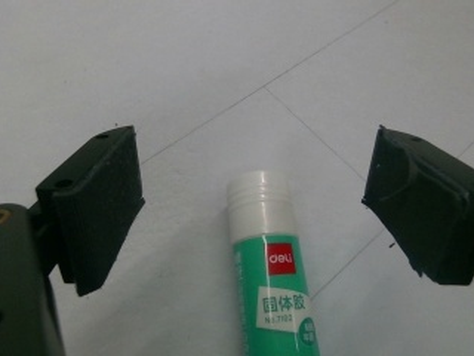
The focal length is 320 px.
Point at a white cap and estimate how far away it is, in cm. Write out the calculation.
Location: (259, 203)
Edges: (254, 173), (263, 233)
Size in pixels = √((263 − 254)² + (233 − 173)²) = 61 px
True size ≈ 2.3 cm
Distance from the camera = focal length × true size / size in pixels = 320 × 2.3 / 61 = 12.1 cm
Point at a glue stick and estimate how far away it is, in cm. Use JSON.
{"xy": [277, 319], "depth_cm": 9.8}
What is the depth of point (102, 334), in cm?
11.7
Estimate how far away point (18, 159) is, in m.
0.148
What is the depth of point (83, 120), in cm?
15.9
